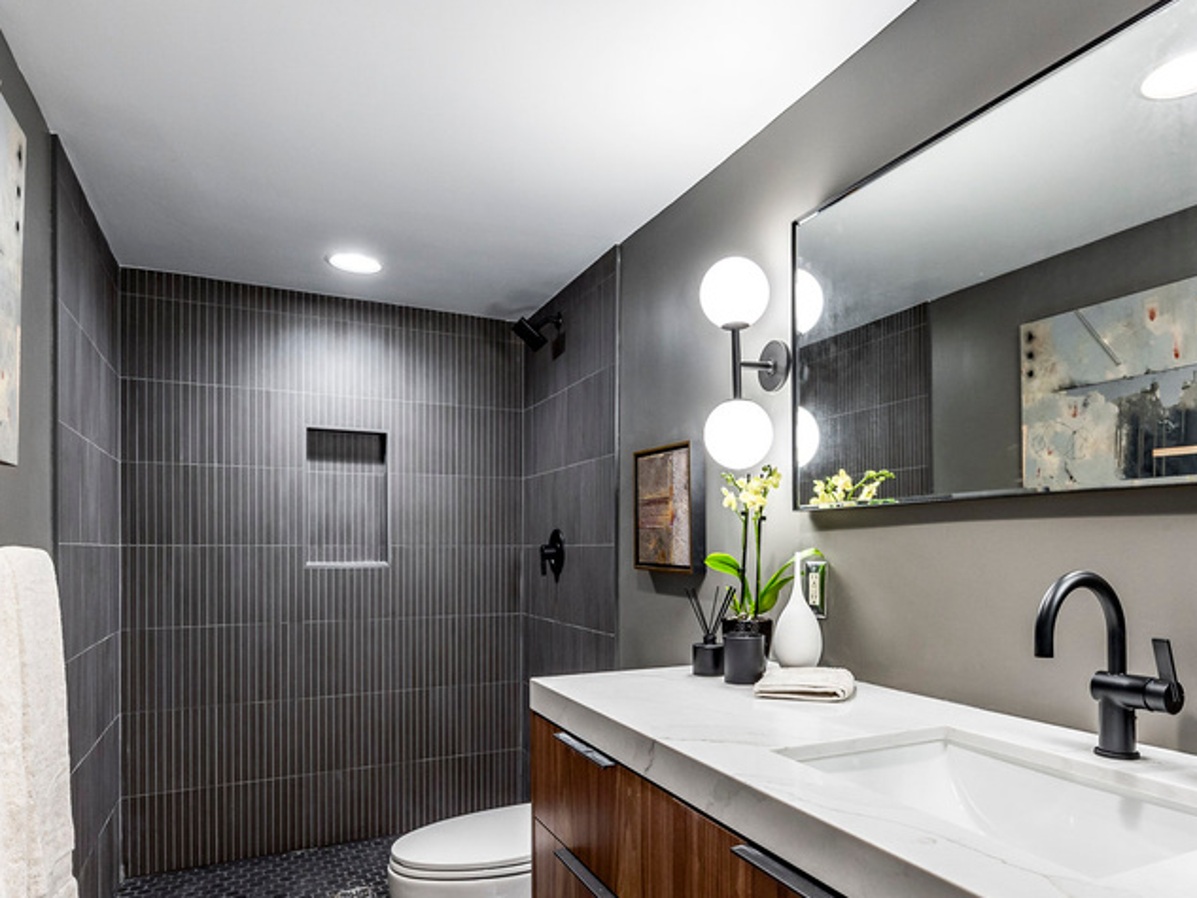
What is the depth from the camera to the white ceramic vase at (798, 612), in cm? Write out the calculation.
Edge pixels: (797, 552), (797, 667)
Actual size parallel to the image plane ~ 23.2 cm
Size in the image = 667 - 552 = 115 px
Focal length ~ 840 px
Distance from the camera = focal length * actual size / size in the image = 840 * 23.2 / 115 = 169.5 cm
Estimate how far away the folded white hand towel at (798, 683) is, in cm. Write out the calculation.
Edge pixels: (754, 684), (855, 690)
Actual size parallel to the image plane ~ 17.9 cm
Size in the image = sqrt((855 - 754)**2 + (690 - 684)**2) = 101 px
Distance from the camera = focal length * actual size / size in the image = 840 * 17.9 / 101 = 148.9 cm
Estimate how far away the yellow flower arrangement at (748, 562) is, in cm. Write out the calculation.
Edge pixels: (737, 475), (755, 620)
Actual size parallel to the image plane ~ 32.3 cm
Size in the image = sqrt((755 - 737)**2 + (620 - 475)**2) = 146 px
Distance from the camera = focal length * actual size / size in the image = 840 * 32.3 / 146 = 185.8 cm
